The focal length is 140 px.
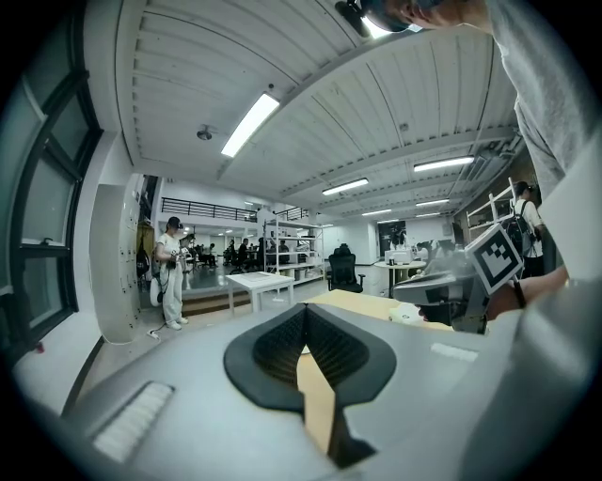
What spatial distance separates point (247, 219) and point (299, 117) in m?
5.15

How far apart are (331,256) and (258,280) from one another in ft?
4.89

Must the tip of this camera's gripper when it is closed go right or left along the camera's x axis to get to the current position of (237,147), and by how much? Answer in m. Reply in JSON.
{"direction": "left", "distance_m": 0.902}

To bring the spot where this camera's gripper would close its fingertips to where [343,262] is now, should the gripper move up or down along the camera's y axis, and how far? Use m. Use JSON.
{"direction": "down", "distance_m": 0.440}

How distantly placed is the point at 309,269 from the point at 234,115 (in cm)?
413.7

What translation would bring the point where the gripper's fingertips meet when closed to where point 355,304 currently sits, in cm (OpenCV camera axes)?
(32.6, 39.4, 71.6)

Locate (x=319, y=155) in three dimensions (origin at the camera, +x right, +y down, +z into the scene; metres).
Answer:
(0.310, -1.546, 2.491)

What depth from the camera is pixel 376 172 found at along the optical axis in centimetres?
301.0

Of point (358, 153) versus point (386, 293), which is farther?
point (386, 293)

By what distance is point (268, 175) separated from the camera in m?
3.14

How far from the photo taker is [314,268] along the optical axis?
4577 millimetres

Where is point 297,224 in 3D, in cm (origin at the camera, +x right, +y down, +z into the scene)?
(-15.6, -33.4, 401.0)

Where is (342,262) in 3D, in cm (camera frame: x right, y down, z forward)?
(72.4, 49.4, 249.7)

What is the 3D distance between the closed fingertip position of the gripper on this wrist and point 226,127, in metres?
2.48

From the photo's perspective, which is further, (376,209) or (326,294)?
(376,209)

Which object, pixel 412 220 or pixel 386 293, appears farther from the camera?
pixel 412 220

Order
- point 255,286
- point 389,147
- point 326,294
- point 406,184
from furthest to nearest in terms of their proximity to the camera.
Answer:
point 406,184 → point 389,147 → point 255,286 → point 326,294

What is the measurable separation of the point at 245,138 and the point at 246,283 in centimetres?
173.3

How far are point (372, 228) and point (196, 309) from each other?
5634 mm

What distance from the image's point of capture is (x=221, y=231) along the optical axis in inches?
229.20

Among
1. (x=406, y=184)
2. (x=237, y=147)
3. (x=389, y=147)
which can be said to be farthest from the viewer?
(x=406, y=184)

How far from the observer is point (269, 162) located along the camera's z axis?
266.2 cm

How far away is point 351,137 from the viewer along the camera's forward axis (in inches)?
77.48

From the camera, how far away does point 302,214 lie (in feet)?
19.90

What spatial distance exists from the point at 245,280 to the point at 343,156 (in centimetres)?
271.2

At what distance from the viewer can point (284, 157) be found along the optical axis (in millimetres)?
2503

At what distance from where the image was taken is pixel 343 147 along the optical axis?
2.24 meters
